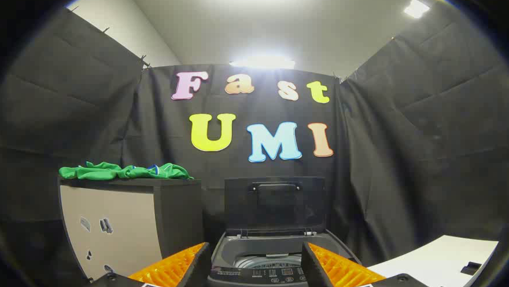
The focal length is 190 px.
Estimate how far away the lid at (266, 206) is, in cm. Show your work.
Real span ~ 35.1 cm
Opposite edges: (225, 206), (326, 206)
Apparent span = 326 - 225 = 101 px
Depth = focal length * real span / apparent span = 190 * 35.1 / 101 = 66.0 cm
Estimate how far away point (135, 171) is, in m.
0.32
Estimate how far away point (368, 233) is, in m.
0.99
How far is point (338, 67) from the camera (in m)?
2.65
